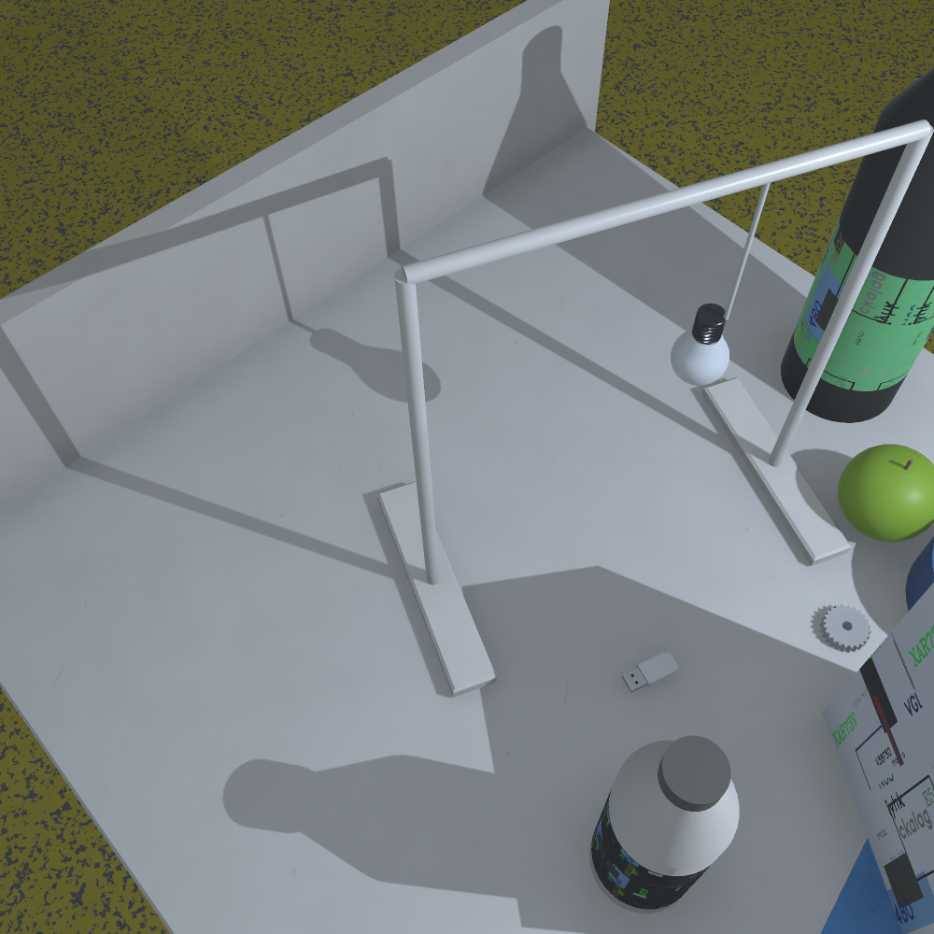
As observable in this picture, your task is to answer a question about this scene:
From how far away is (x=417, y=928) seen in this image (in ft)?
1.872

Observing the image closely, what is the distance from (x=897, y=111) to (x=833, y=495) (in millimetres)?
270

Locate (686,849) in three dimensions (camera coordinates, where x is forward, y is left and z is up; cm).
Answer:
(45.9, -10.1, -17.6)

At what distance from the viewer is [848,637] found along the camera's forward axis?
65.5cm

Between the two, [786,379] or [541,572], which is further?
[786,379]

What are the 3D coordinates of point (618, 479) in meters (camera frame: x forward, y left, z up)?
(0.733, -0.112, -0.009)

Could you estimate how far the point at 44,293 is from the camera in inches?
25.15

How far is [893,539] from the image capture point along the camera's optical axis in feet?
2.211

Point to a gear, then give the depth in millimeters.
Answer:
(842, 635), 655 millimeters

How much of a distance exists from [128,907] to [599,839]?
1018 mm

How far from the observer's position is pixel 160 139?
7.108 feet

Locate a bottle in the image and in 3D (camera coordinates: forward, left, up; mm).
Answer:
[664, 823], at (454, -90, -163)

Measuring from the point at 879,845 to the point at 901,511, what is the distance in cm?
21.1

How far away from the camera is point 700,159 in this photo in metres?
2.108

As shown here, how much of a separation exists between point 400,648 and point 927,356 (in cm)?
47.9

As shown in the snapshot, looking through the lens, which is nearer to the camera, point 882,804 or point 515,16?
point 882,804

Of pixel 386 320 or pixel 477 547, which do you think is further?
pixel 386 320

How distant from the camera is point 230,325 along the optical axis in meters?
0.774

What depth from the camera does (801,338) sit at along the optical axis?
0.733 metres
